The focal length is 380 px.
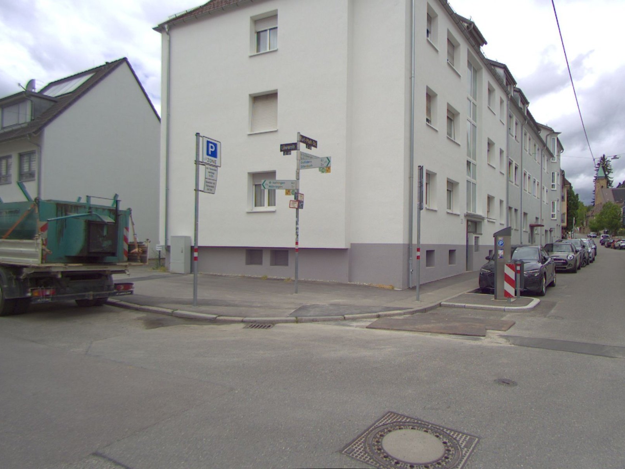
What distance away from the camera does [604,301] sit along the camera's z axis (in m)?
8.94

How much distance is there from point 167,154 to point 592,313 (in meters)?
15.2

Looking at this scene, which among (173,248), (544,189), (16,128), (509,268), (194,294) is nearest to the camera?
(509,268)

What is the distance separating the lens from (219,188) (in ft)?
48.6

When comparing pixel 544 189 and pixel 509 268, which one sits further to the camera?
pixel 544 189

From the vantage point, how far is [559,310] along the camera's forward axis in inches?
314

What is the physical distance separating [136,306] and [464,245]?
44.8 feet

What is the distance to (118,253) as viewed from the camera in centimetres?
849

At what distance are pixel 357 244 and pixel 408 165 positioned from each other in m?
2.92

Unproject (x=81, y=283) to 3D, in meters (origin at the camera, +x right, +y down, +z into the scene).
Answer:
(-4.59, 0.94, 7.98)

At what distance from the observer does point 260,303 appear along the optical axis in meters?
8.74

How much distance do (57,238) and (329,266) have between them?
761 cm

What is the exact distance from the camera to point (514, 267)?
9193mm

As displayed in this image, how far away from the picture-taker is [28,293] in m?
7.24

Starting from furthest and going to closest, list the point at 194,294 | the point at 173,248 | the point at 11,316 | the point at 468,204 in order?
1. the point at 468,204
2. the point at 173,248
3. the point at 194,294
4. the point at 11,316

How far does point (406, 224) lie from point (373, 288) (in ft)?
7.30

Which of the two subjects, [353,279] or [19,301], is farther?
[353,279]

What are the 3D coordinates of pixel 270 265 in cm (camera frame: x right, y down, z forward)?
(-147, 109, 1401)

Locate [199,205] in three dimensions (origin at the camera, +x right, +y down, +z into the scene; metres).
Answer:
(-4.36, -1.08, 15.29)

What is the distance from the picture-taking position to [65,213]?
722cm

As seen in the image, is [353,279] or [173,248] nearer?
[353,279]

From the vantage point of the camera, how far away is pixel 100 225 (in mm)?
7779

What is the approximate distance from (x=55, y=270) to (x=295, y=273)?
7257 millimetres
